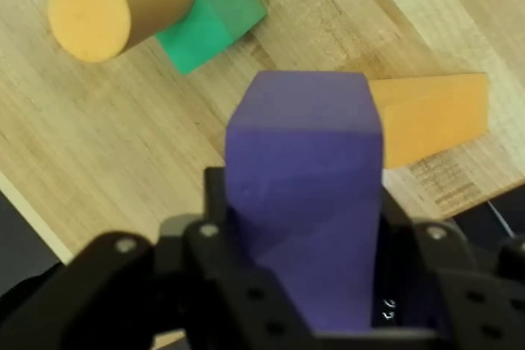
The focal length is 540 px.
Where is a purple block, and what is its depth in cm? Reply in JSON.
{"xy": [305, 131], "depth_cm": 13.2}
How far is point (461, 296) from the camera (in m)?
0.096
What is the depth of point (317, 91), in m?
0.163
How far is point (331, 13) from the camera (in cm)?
33.3
